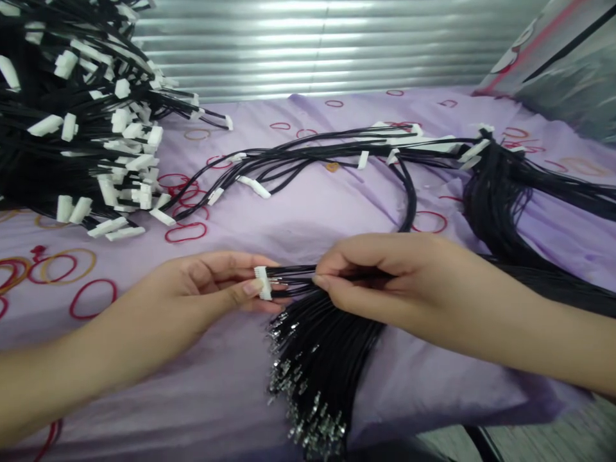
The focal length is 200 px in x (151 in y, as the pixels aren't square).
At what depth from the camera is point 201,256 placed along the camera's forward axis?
0.12 meters

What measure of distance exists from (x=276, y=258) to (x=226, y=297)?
7.1 cm

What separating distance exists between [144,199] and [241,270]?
13.9cm

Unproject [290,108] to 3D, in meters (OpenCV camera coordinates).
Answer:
(-0.035, -0.311, 0.386)

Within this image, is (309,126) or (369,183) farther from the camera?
(309,126)

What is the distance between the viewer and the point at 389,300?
11.3 cm

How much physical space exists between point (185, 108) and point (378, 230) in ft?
1.07

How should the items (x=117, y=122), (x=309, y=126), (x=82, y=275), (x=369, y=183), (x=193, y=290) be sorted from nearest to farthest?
1. (x=193, y=290)
2. (x=82, y=275)
3. (x=117, y=122)
4. (x=369, y=183)
5. (x=309, y=126)

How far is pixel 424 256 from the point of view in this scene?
105 mm

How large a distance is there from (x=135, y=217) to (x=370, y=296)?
23.0 centimetres

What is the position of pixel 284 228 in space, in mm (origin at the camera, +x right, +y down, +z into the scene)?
(-24, -4, 205)

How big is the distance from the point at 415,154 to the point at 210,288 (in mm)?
346

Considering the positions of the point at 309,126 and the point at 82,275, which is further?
the point at 309,126

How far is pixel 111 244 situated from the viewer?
0.16 m

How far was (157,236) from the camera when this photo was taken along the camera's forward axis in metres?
0.17

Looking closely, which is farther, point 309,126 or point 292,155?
point 309,126

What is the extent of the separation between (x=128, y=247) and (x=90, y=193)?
83 millimetres

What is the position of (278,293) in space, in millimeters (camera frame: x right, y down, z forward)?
(-22, 61, 147)

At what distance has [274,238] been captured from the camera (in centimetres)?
19.5

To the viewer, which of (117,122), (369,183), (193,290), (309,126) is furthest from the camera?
(309,126)

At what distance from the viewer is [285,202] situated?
0.751ft

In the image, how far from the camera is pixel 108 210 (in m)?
0.16

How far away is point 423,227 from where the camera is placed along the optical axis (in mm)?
245
